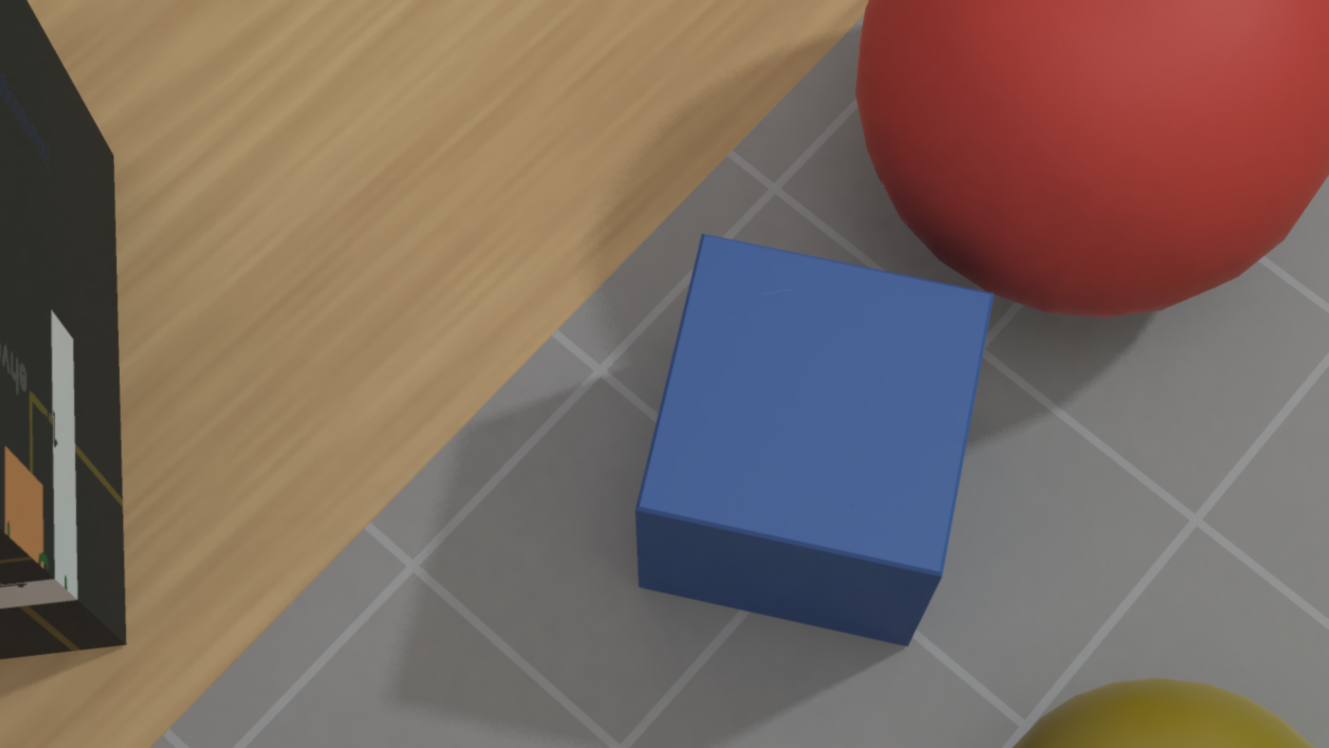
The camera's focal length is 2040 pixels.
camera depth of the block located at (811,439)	12.1 in
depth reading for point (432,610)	13.6 in
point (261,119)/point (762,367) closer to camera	Point (762,367)
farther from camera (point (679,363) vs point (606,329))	Point (606,329)
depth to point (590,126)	14.9 in
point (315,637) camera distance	13.5 in
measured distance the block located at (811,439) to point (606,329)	2.6 in
